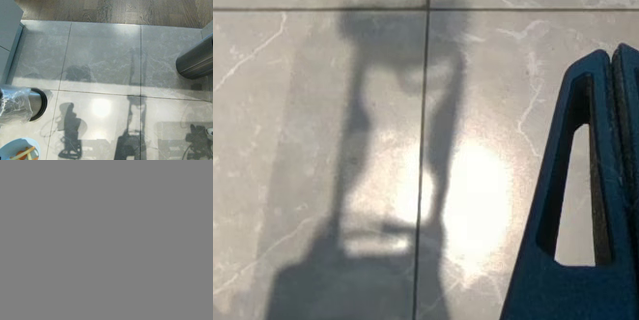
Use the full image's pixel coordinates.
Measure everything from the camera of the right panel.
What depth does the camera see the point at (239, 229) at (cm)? 69.3 centimeters.
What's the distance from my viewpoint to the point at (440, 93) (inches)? Looks like 25.6 inches.
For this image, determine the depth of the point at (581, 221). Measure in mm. I'd estimate 585 millimeters.
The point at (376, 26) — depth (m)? That's 0.672 meters.
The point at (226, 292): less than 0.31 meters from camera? nope
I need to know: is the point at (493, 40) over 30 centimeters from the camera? yep
